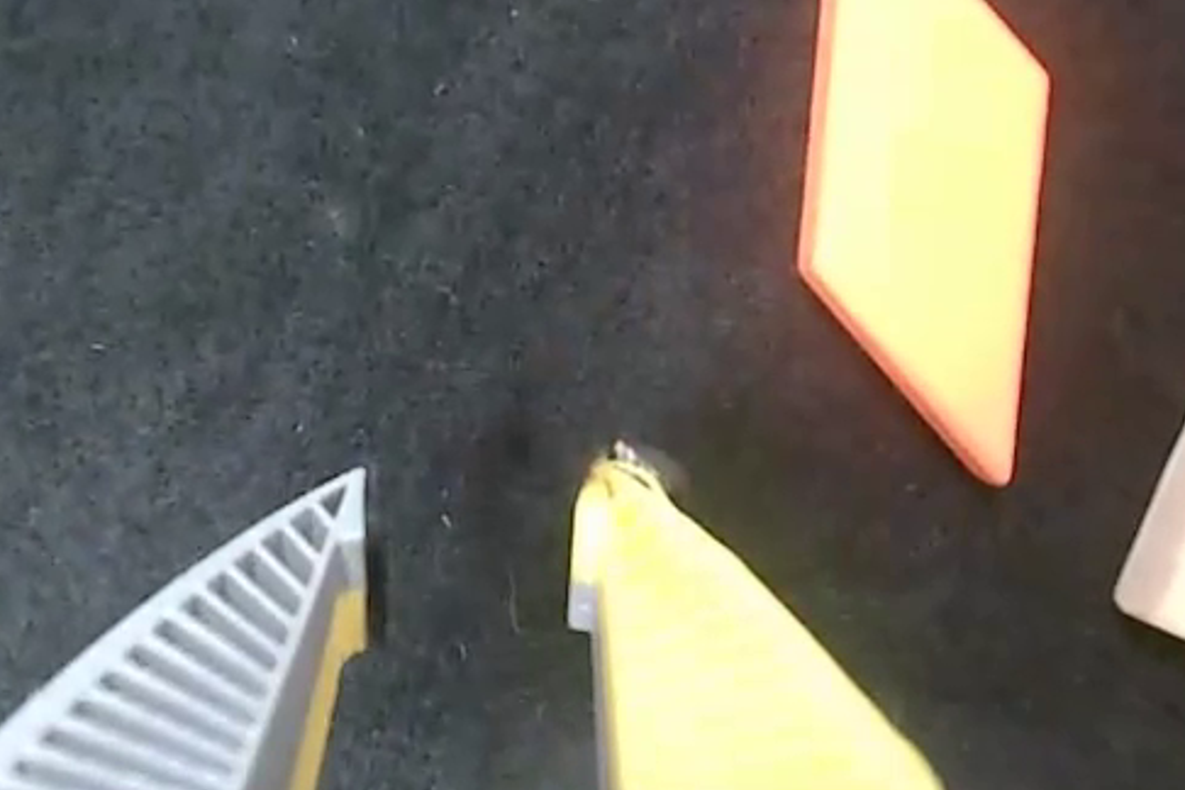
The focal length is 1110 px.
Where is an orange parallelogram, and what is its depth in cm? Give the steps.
Pixel: (930, 93)
Edges: (809, 162), (1037, 183)
Size in pixels = sqrt((1037 - 809)**2 + (183 - 162)**2) = 229 px
Real size ~ 2.6 cm
Distance = focal length * real size / size in pixels = 1110 * 2.6 / 229 = 12.6 cm
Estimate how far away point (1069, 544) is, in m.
0.135
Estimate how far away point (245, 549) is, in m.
0.111
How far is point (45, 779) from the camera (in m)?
0.083
